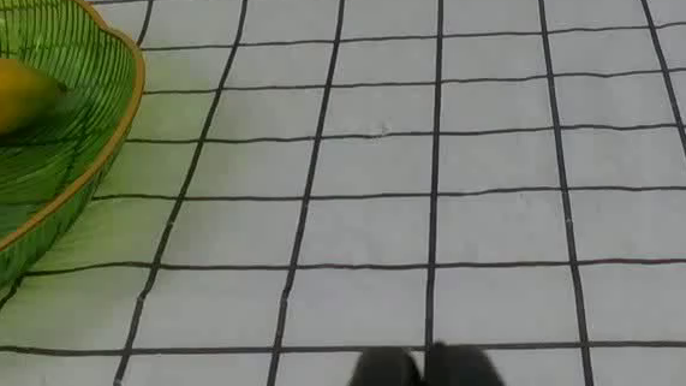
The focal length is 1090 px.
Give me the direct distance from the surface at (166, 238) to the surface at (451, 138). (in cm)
11.9 centimeters
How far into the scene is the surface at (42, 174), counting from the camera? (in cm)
43.5 centimeters
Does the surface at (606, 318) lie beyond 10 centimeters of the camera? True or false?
True
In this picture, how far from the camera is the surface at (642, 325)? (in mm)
344 millimeters
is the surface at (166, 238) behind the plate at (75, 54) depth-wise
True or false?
False
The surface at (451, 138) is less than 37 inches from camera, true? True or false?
True
